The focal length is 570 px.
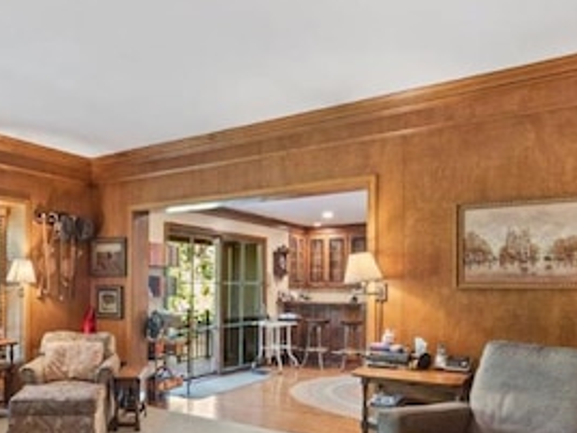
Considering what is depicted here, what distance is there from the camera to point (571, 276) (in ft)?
13.5

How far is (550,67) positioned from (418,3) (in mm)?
1411

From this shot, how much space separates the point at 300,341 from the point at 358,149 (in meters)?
6.04

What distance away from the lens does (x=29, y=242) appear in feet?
18.5

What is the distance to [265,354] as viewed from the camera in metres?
9.64

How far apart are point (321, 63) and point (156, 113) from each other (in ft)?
5.22

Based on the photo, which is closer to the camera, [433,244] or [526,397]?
[526,397]

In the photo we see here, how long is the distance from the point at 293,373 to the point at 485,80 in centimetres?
568

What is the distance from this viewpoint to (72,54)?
358 centimetres

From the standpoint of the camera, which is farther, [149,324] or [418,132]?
[149,324]

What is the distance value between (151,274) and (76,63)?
141 inches

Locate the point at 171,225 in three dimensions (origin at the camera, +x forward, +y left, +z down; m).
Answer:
(7.62, 1.63, 0.14)

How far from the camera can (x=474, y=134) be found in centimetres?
453

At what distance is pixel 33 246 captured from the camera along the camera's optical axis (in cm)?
568

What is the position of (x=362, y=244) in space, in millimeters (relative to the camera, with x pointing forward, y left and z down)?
(10441, -1192, 549)

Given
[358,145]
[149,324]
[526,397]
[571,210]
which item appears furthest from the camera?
[149,324]

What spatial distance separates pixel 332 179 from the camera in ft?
16.6

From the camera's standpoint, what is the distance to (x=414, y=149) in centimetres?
475

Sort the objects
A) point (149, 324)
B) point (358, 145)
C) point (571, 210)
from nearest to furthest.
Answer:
1. point (571, 210)
2. point (358, 145)
3. point (149, 324)

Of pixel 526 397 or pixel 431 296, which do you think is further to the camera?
pixel 431 296

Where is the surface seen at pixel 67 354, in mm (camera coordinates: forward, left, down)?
(4969, 2068, 1289)

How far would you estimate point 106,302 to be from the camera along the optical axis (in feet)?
20.4

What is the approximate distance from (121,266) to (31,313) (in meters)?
1.12
